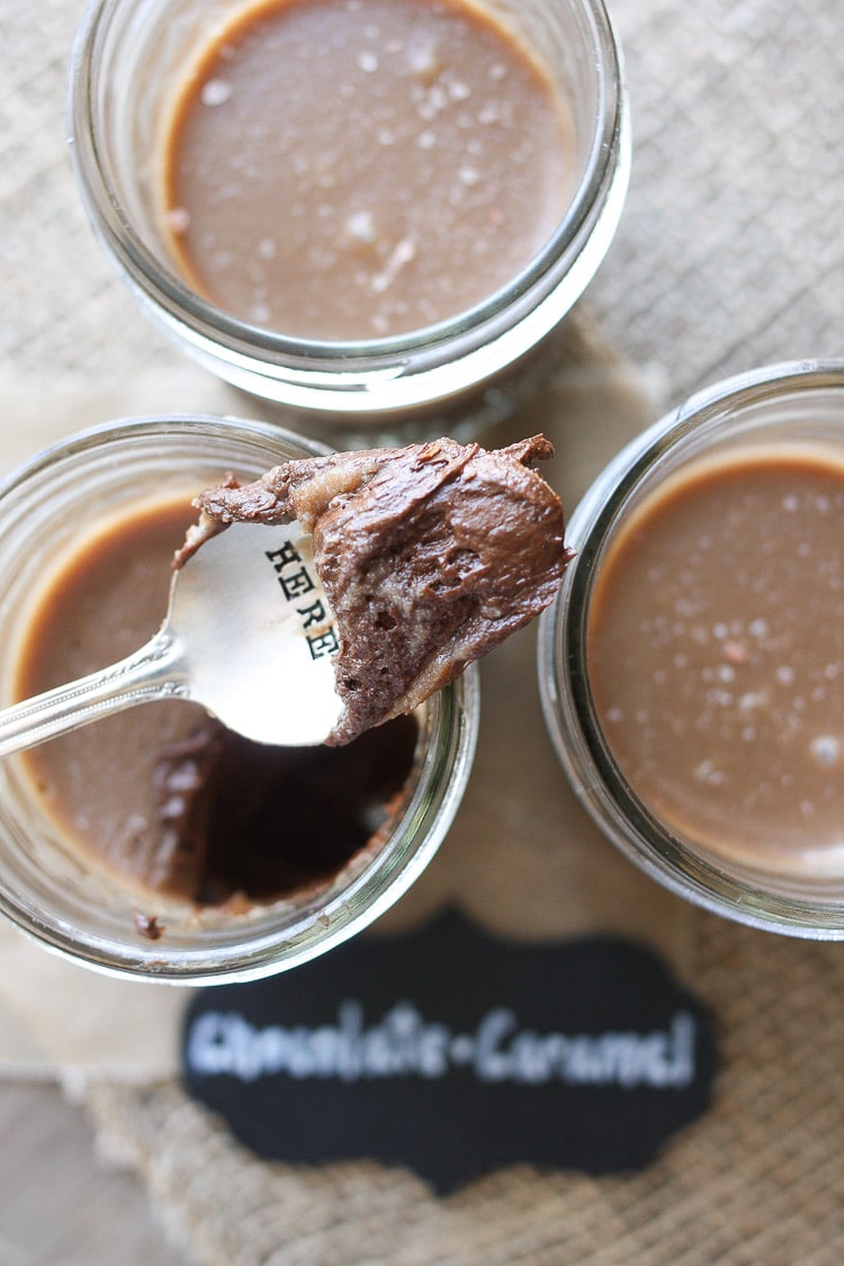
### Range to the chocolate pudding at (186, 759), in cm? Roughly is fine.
26cm

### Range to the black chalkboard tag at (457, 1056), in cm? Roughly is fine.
29cm

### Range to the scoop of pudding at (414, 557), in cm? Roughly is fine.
21cm

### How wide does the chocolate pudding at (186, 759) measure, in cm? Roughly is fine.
6cm

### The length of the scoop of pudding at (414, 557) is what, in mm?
47mm

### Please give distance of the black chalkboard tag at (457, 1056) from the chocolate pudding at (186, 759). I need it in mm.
74mm

